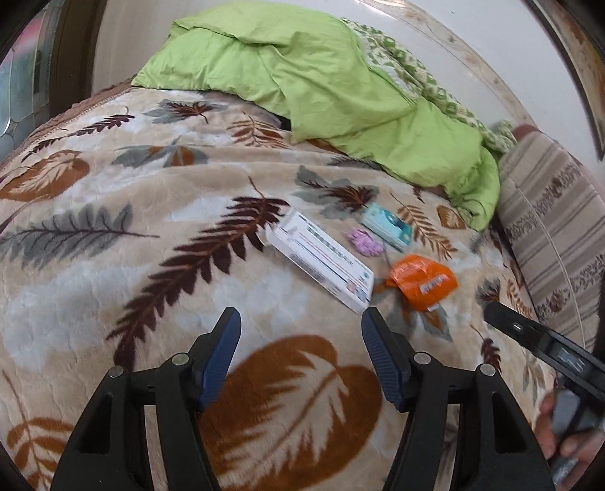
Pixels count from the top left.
farther one between the leaf-patterned blanket at pixel (110, 294) and the spot at pixel (431, 237):
The spot at pixel (431, 237).
farther one between the spot at pixel (437, 336) and the spot at pixel (225, 428):
The spot at pixel (437, 336).
farther one between the spot at pixel (464, 115) and the spot at pixel (262, 228):
The spot at pixel (464, 115).
